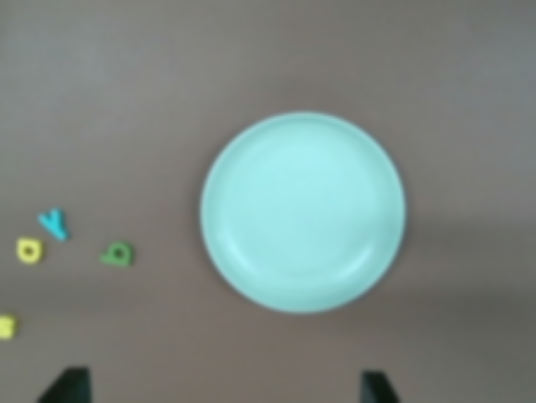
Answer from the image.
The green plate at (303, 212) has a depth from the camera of forty-seven centimetres.
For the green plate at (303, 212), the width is twenty centimetres.
